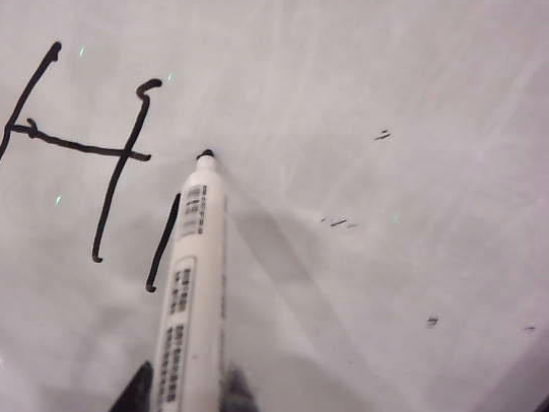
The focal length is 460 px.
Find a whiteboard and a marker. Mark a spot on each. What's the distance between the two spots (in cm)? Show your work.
Whiteboard: at (364, 91), depth ≈ 14.9 cm
Marker: at (189, 360), depth ≈ 9.0 cm
Gap across the image ≈ 8.3 cm
Depth gap = 14.9 − 9.0 = 5.9 cm
Straight-line distance = √(gap across the image² + depth gap²) = √(8.3² + 5.9²) = 10.2 cm
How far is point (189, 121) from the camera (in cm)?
16.6
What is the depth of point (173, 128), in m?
0.169
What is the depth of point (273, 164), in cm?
16.4
